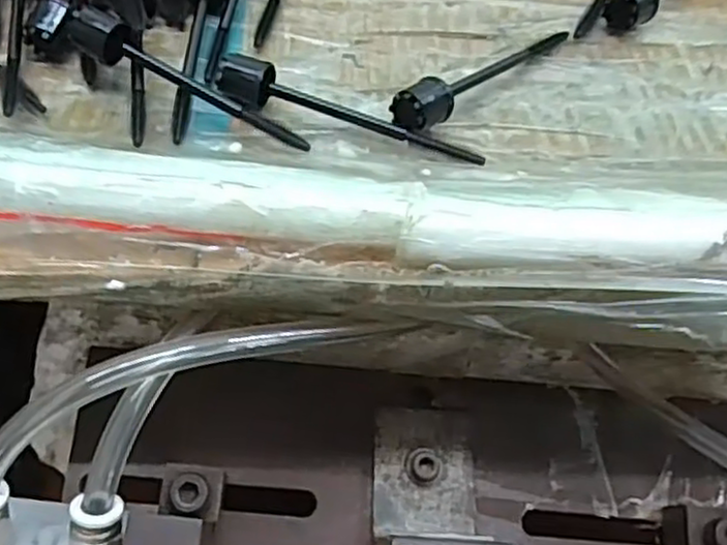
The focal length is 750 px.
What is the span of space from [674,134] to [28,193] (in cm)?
20.9

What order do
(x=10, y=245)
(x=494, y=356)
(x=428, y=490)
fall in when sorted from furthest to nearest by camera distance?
(x=494, y=356), (x=428, y=490), (x=10, y=245)

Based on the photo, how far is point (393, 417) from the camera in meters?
0.270

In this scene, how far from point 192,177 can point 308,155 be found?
41mm

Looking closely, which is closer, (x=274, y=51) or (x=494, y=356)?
(x=274, y=51)

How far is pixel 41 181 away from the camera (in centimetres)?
19.7

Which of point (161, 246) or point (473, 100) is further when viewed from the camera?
point (473, 100)

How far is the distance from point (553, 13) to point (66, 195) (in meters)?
0.200

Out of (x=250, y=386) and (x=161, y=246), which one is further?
(x=250, y=386)

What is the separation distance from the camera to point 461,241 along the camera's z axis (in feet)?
0.677

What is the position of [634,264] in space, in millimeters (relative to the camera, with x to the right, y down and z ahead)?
(74, -2, 214)

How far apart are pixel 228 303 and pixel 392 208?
55mm

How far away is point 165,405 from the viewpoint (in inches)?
10.71

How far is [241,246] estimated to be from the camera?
20.4cm

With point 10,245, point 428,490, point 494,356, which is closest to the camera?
point 10,245

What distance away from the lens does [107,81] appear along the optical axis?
0.250 m

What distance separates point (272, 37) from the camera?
0.891 ft

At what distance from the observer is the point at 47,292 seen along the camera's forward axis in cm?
20.0

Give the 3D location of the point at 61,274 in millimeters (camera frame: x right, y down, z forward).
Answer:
(-83, 1, 201)

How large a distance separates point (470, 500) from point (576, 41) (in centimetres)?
17.3

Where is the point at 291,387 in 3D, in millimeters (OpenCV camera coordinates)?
(-28, 44, 286)

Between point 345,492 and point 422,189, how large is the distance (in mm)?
118

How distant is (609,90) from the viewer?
27.6cm
